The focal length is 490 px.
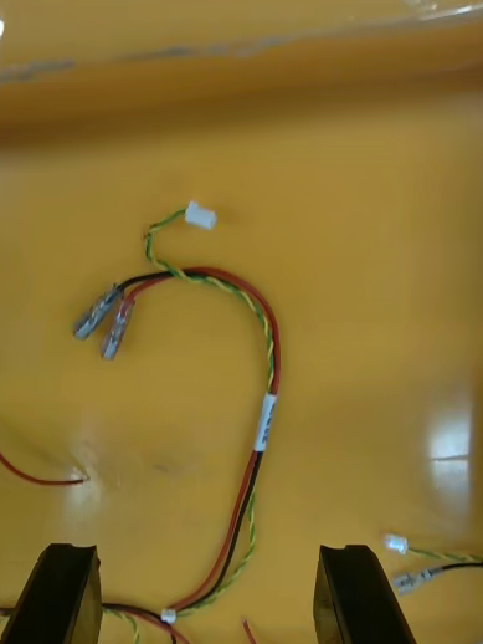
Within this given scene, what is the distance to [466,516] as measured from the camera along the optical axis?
202 mm

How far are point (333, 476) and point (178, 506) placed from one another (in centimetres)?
6.2

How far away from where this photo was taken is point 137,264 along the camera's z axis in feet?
0.51

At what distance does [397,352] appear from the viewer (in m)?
0.17

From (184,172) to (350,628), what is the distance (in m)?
0.12

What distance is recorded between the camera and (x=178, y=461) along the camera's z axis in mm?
186

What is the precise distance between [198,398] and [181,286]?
0.139 feet

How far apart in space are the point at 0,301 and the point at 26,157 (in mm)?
48

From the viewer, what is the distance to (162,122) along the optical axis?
14.1 cm

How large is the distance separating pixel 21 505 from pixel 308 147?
0.565ft

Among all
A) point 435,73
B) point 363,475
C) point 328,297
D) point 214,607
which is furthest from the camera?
point 214,607

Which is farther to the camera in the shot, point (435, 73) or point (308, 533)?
point (308, 533)

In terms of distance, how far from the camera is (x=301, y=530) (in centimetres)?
20.1

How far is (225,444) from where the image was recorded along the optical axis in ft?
0.60

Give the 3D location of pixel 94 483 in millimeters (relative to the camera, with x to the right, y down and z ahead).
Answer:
(-57, 63, 189)

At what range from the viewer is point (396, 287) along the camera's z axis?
163mm

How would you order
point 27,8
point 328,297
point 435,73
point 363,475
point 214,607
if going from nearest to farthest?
point 27,8 → point 435,73 → point 328,297 → point 363,475 → point 214,607

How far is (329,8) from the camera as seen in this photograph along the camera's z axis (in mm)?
77

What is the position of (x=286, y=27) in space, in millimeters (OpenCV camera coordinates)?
(7, -47, 78)

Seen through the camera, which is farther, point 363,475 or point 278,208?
point 363,475

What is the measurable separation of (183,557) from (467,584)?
0.404 ft

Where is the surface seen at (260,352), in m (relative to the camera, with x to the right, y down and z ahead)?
(0.006, 0.010, 0.170)

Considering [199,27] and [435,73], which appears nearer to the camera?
[199,27]
